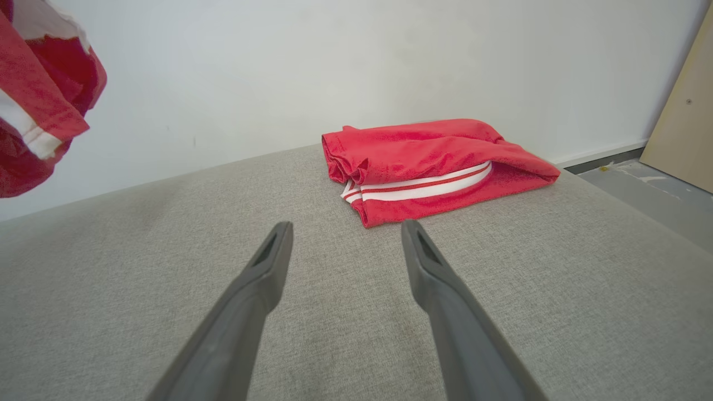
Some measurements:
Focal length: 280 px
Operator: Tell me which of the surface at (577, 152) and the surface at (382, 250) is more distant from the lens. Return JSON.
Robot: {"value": "surface at (577, 152)"}
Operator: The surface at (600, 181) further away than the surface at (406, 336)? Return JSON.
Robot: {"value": true}
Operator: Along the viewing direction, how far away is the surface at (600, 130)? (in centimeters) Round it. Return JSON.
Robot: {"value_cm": 74}
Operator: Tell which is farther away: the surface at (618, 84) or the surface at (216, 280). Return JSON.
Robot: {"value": "surface at (618, 84)"}
